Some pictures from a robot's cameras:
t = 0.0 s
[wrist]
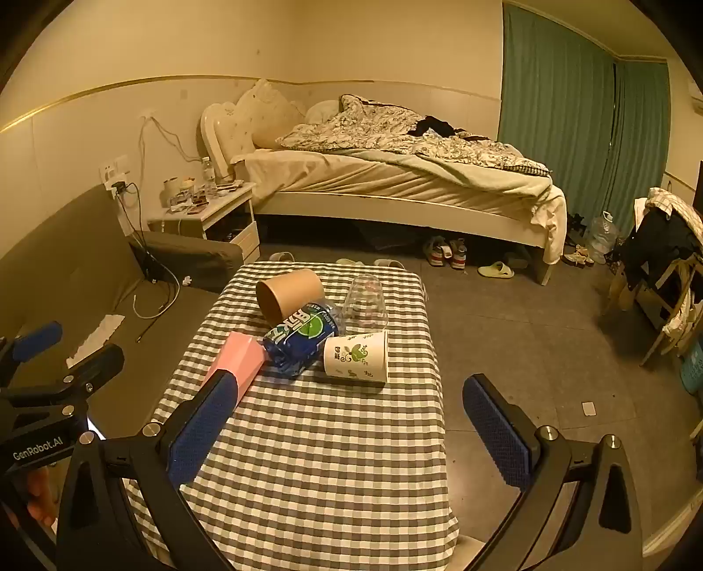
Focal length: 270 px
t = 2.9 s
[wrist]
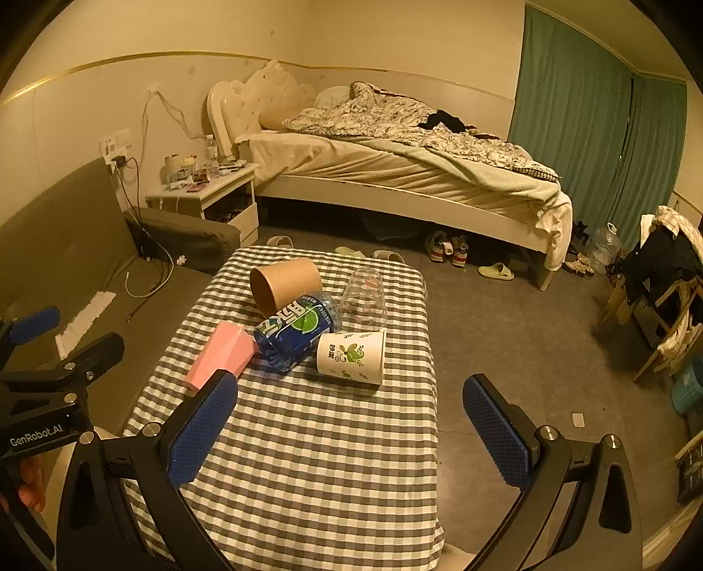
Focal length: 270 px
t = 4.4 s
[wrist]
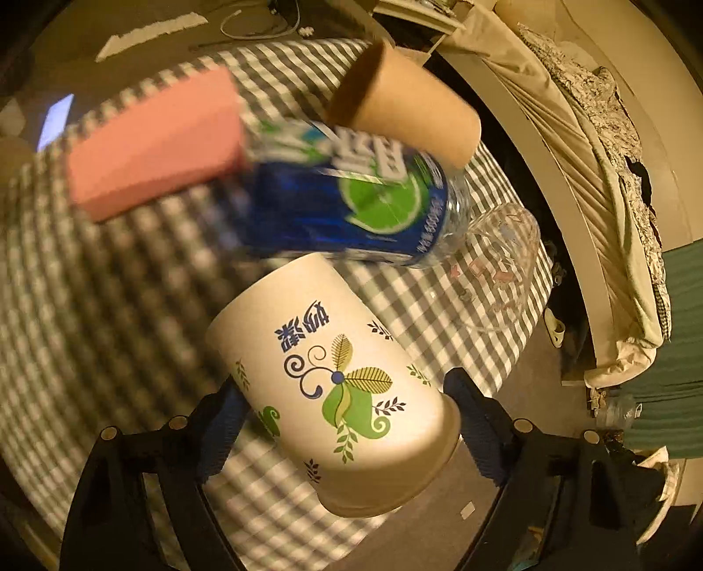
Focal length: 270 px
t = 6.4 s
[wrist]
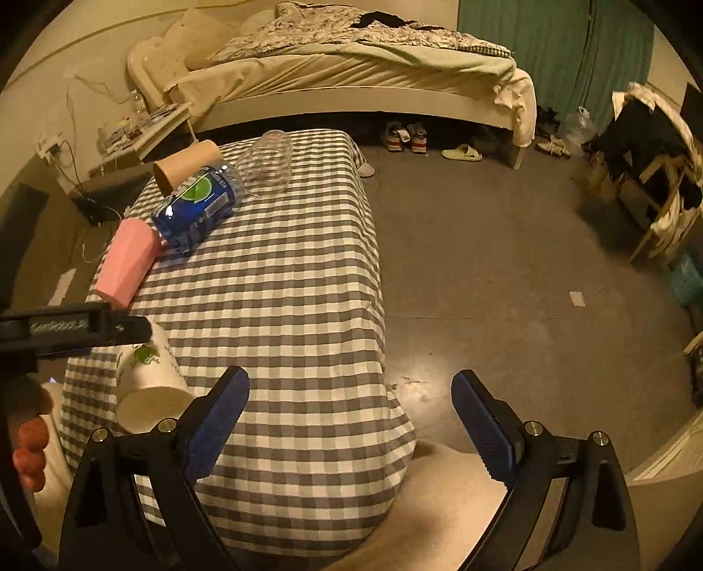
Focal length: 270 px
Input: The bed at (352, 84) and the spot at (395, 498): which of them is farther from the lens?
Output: the bed at (352, 84)
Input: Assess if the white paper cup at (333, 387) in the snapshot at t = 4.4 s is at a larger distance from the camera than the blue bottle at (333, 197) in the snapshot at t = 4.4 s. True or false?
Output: false
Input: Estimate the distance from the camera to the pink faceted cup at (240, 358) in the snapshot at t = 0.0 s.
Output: about 32.4 cm
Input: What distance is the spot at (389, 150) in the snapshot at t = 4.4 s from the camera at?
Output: about 11.5 cm
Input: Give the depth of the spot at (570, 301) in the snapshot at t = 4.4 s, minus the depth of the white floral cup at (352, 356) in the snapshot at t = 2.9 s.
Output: 84.7 cm
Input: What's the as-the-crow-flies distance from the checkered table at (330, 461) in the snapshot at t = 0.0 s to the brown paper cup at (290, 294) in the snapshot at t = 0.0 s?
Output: about 24.3 cm
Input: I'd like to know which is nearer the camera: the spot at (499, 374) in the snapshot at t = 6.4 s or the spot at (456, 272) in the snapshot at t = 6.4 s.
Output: the spot at (499, 374) in the snapshot at t = 6.4 s
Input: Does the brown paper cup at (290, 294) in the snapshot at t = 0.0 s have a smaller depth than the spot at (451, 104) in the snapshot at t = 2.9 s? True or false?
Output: true
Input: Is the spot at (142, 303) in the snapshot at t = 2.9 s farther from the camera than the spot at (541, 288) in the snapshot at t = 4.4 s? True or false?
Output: true
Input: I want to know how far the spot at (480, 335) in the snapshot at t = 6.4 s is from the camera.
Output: about 76.0 cm
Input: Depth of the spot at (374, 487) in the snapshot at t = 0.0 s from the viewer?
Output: about 24.8 cm
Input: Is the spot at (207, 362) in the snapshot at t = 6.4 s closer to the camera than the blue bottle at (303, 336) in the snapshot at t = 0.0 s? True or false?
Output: true
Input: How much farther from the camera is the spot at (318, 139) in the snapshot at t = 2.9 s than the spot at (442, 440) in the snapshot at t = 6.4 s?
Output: 66.0 cm
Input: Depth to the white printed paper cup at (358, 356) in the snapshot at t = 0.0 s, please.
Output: about 33.1 cm
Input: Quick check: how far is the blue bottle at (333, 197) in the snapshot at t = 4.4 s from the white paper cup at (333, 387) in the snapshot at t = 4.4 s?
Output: about 7.0 cm
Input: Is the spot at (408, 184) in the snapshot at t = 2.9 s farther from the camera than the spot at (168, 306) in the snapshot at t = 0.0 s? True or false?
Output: true
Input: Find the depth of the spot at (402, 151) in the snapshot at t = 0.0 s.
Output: about 127.0 cm
